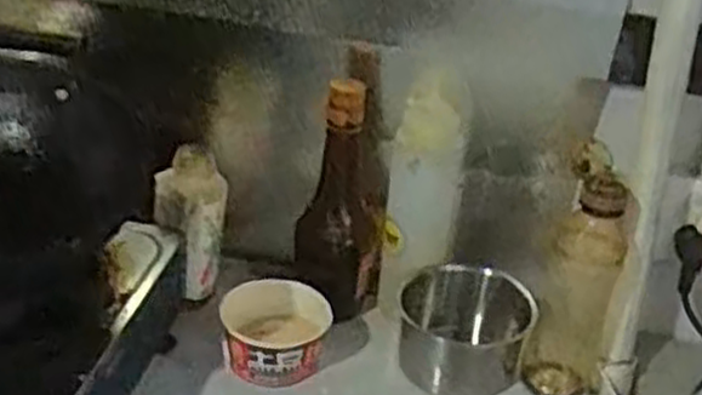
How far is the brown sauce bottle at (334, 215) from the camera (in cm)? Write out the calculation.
Opposite edges: (348, 78), (334, 321)
Real size ≈ 23.4 cm
Apparent size = sqrt((348 - 334)^2 + (321 - 78)^2) = 243 px
Focal length ≈ 950 px
Depth = focal length * real size / apparent size = 950 * 23.4 / 243 = 91.5 cm
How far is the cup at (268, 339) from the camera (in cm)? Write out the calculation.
Opposite edges: (219, 318), (333, 318)
Real size ≈ 10.7 cm
Apparent size = 333 - 219 = 114 px
Depth = focal length * real size / apparent size = 950 * 10.7 / 114 = 89.2 cm
